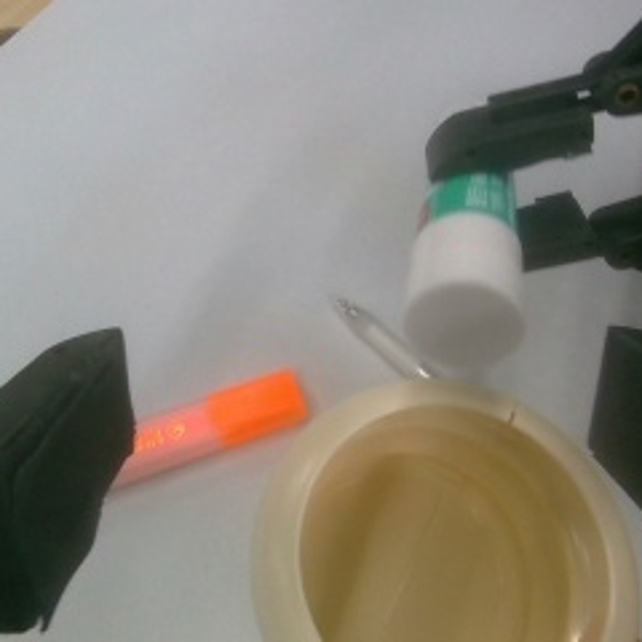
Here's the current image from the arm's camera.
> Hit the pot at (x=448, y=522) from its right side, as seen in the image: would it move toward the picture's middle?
yes
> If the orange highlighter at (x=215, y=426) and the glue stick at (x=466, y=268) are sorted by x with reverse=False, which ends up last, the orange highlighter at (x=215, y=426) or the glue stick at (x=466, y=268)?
the glue stick
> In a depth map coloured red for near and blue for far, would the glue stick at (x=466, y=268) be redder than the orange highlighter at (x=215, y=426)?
yes
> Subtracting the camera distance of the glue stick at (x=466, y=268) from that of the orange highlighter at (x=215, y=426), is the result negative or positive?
positive
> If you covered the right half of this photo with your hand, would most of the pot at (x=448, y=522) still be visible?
no
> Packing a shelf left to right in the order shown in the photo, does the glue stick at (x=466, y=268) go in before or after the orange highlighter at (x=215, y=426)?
after
